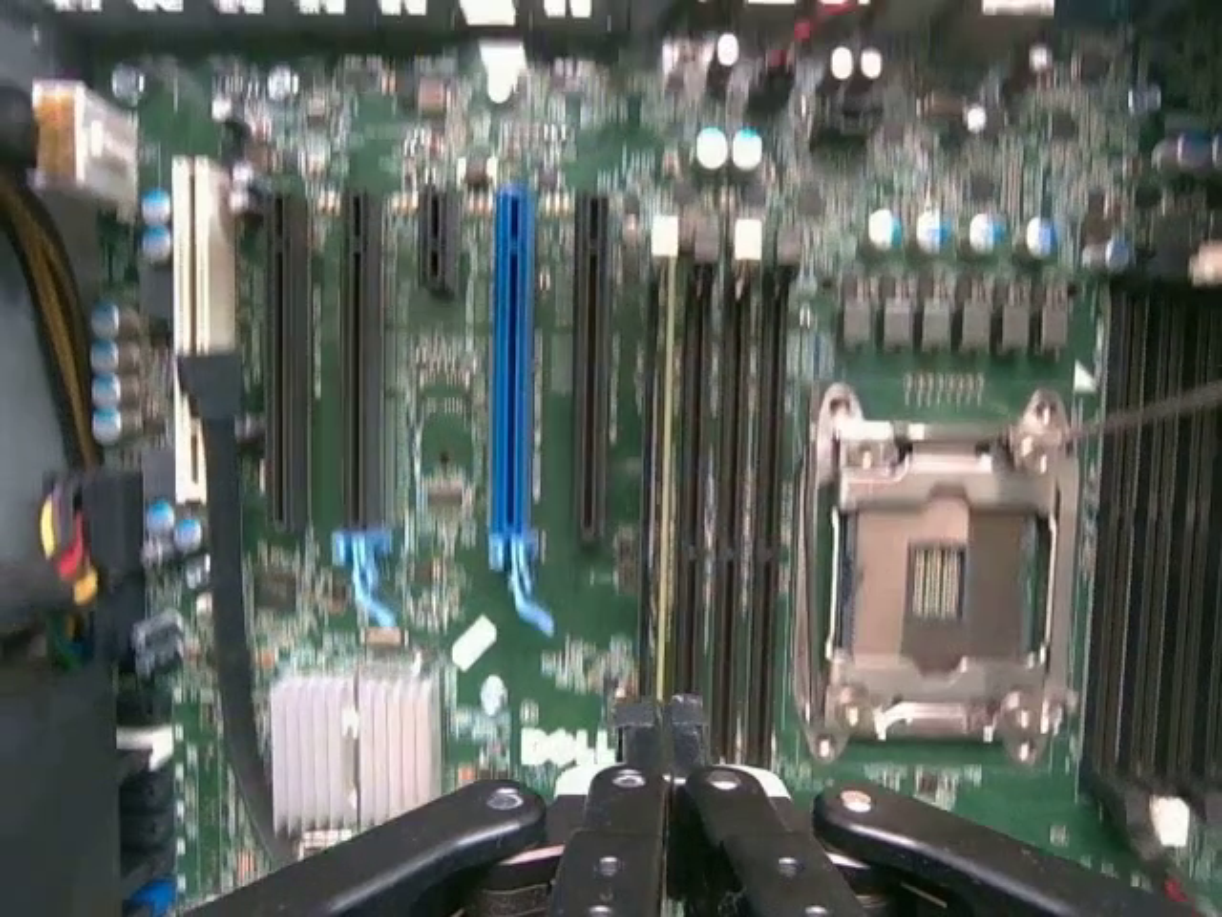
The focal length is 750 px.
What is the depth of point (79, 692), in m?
0.176
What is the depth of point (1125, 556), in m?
0.203
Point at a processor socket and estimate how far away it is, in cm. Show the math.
Pixel: (948, 520)
Endpoints: (937, 738), (943, 425)
Apparent size = sqrt((943 - 937)**2 + (738 - 425)**2) = 313 px
Real size ~ 8.6 cm
Distance = focal length * real size / apparent size = 750 * 8.6 / 313 = 20.6 cm
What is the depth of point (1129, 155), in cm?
19.9
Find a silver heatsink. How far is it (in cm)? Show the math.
Pixel: (354, 734)
Endpoints: (272, 755), (440, 745)
Apparent size = sqrt((440 - 272)**2 + (755 - 745)**2) = 168 px
Real size ~ 4.5 cm
Distance = focal length * real size / apparent size = 750 * 4.5 / 168 = 20.1 cm
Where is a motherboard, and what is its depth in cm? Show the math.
Pixel: (676, 373)
Endpoints: (108, 453), (1099, 450)
Apparent size = sqrt((1099 - 108)**2 + (453 - 450)**2) = 991 px
Real size ~ 27.3 cm
Distance = focal length * real size / apparent size = 750 * 27.3 / 991 = 20.7 cm
